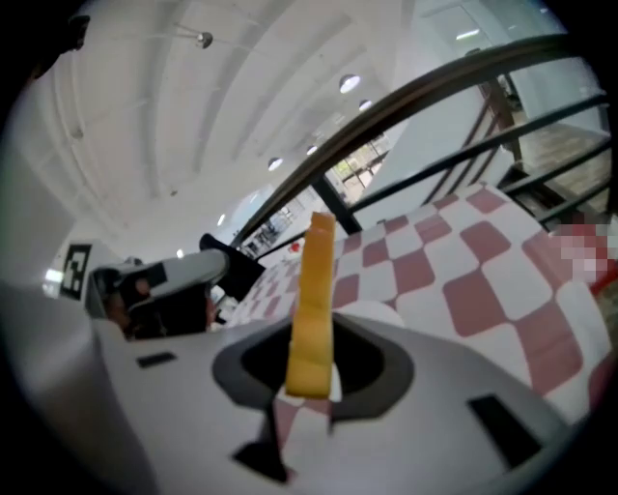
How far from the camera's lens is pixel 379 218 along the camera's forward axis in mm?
1893

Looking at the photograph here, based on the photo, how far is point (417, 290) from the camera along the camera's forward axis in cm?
18.3

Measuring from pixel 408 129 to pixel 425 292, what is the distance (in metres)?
1.762

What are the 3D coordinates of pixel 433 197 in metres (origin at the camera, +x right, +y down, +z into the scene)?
(1.391, -0.527, 1.350)

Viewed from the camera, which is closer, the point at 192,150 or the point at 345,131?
the point at 345,131

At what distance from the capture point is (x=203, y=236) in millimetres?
750

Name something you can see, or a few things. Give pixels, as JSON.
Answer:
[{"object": "white plate", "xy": [377, 315]}, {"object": "slice", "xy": [314, 289]}]

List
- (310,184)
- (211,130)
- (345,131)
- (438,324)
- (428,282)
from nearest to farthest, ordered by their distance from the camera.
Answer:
(438,324) → (428,282) → (345,131) → (310,184) → (211,130)

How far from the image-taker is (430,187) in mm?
1292

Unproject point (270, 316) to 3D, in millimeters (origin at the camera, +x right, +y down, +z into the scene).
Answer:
(-123, 218, 397)

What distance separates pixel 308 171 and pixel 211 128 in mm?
3725

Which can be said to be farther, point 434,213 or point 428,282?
point 434,213

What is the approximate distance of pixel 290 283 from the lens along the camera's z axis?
486 mm

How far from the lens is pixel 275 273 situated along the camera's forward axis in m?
0.663

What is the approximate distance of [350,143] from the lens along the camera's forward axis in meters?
0.352

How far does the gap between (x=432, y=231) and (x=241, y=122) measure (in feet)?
14.545

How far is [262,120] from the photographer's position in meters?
3.173

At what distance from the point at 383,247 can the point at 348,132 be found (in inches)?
12.47
